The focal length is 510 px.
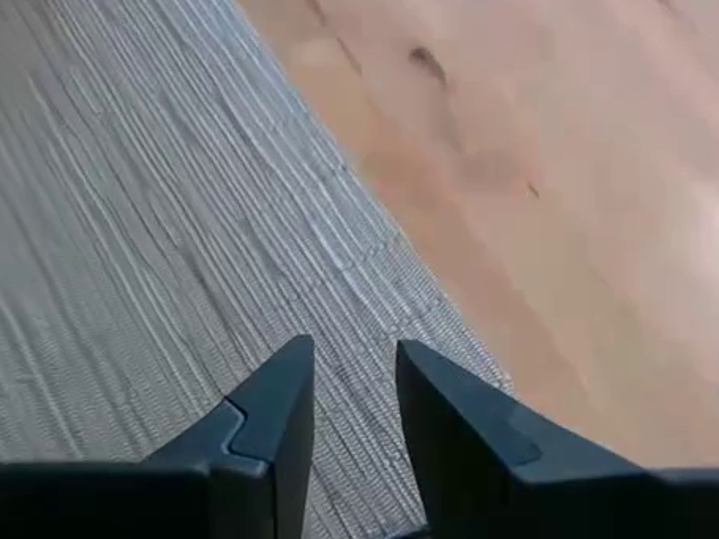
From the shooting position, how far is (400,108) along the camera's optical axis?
191mm

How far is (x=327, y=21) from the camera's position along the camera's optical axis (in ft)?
0.649

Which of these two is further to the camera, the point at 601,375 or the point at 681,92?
the point at 681,92

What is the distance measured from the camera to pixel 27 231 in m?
0.148

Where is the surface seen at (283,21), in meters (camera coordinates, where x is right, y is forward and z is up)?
(-0.029, 0.194, 0.095)

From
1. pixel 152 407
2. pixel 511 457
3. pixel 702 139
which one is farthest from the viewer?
pixel 702 139

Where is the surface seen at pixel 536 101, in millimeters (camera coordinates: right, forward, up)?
(68, 204, 65)

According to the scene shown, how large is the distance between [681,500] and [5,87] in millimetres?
205

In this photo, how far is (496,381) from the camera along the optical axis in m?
0.163

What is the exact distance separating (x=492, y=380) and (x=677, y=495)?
0.420 ft

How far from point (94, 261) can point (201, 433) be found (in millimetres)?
110

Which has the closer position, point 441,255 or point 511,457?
point 511,457

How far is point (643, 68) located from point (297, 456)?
0.222 meters

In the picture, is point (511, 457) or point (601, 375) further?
point (601, 375)

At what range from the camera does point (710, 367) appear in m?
0.180

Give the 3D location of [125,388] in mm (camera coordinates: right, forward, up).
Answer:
(-67, 140, -34)

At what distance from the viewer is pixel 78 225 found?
152mm

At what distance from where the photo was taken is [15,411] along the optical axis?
13.2cm

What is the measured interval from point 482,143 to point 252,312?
10.5 cm

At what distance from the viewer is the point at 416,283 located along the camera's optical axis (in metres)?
0.169

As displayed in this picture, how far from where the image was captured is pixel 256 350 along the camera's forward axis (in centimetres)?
15.1

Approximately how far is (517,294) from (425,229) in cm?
3.7

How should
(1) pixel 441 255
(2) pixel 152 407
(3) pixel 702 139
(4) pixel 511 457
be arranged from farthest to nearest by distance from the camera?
(3) pixel 702 139 > (1) pixel 441 255 > (2) pixel 152 407 > (4) pixel 511 457
